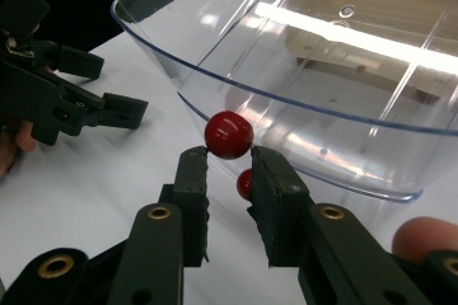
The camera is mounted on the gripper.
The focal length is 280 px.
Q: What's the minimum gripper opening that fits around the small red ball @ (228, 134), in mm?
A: 18 millimeters.
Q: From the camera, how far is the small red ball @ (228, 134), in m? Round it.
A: 0.10 meters.
